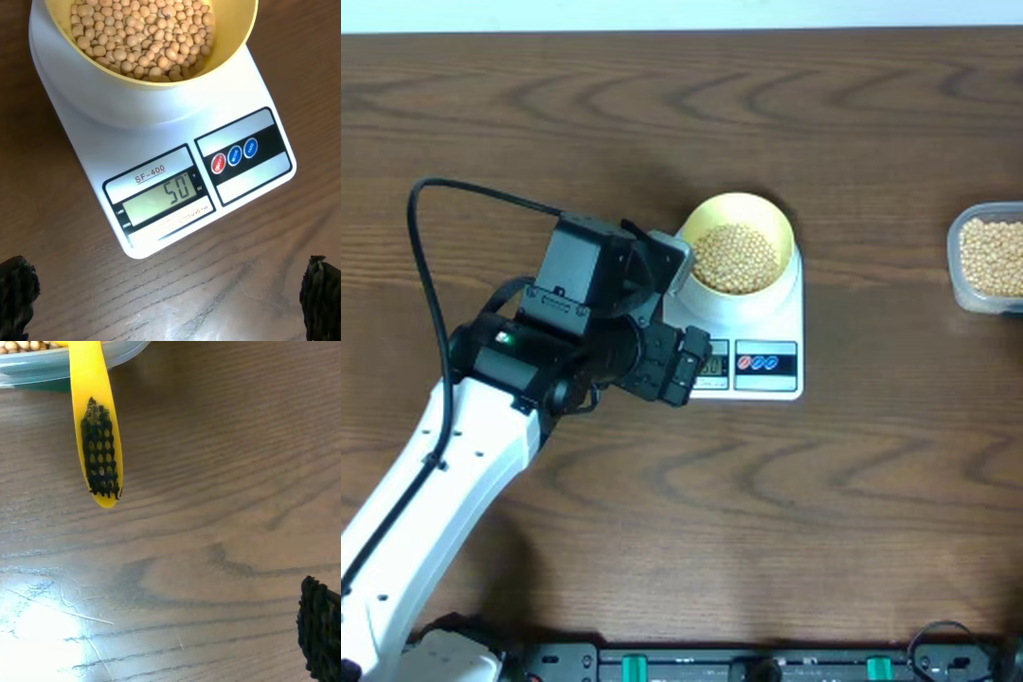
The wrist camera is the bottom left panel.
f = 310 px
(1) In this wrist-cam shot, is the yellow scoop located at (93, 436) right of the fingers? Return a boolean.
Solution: False
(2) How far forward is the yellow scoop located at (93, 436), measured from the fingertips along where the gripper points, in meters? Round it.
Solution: 0.08 m.
